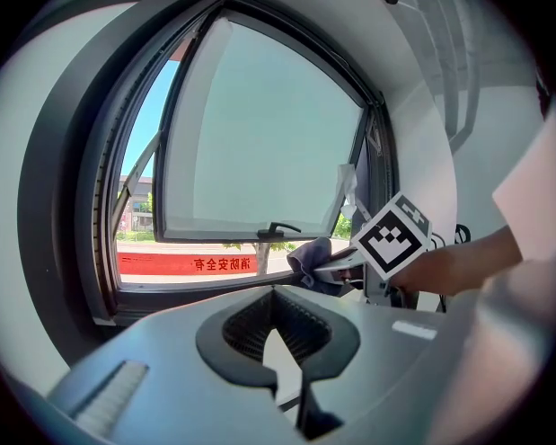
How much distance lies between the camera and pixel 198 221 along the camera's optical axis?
0.407 m

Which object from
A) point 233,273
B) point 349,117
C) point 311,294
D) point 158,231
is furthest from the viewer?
point 233,273

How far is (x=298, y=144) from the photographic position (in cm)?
48.4

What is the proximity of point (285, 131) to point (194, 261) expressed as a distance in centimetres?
396.2

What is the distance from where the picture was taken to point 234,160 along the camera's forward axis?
15.56 inches

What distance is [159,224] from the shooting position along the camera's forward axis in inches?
12.67

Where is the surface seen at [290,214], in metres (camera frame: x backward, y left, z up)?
(-0.595, -0.055, 0.036)

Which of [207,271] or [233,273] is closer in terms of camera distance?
[207,271]

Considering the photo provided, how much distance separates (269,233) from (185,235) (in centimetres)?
30.3

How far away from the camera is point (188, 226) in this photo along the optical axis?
394 mm

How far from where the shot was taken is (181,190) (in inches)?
13.62

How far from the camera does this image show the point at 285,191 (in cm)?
53.5

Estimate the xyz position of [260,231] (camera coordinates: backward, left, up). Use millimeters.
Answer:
(-526, 67, -35)

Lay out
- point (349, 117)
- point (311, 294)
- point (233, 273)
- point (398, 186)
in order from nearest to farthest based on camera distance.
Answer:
point (311, 294), point (398, 186), point (349, 117), point (233, 273)

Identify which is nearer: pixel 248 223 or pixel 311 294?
pixel 311 294

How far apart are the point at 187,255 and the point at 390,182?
163.28 inches

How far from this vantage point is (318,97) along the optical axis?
43.8 cm

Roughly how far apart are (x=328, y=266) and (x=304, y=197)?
42.0 cm

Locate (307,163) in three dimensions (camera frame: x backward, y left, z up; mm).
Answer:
(-538, -125, 250)

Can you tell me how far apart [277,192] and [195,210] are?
300 millimetres

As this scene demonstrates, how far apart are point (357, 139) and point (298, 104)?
399mm

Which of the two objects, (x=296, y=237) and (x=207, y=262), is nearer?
(x=296, y=237)

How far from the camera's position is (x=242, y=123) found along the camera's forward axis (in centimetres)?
35.9
